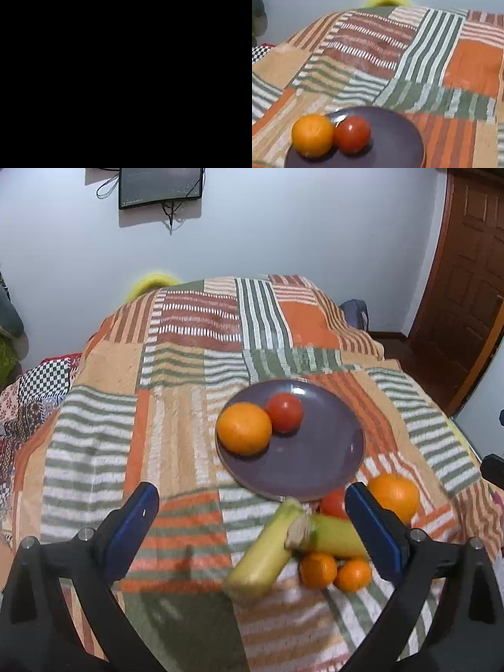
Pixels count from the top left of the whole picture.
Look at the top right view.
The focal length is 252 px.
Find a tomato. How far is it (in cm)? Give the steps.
Pixel: (352, 134)
Edge pixels: (349, 115), (355, 154)
Size in the image = sqrt((355 - 349)^2 + (154 - 115)^2) = 39 px
Actual size: about 5.2 cm
Distance = focal length * actual size / size in the image = 252 * 5.2 / 39 = 33.6 cm
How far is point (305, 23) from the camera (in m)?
1.438
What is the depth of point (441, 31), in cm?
60.3
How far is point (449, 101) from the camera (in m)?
0.475
